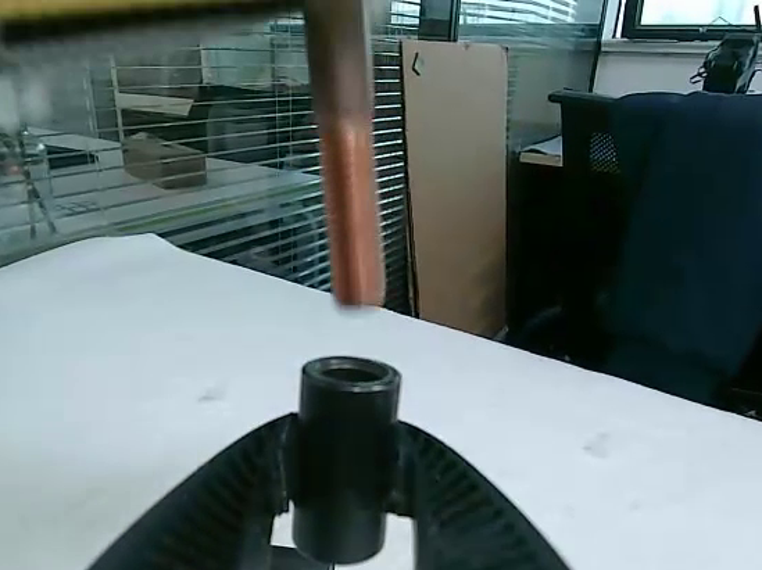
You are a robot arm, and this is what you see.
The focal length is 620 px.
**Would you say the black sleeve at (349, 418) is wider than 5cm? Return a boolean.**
false

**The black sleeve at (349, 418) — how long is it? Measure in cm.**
4.1

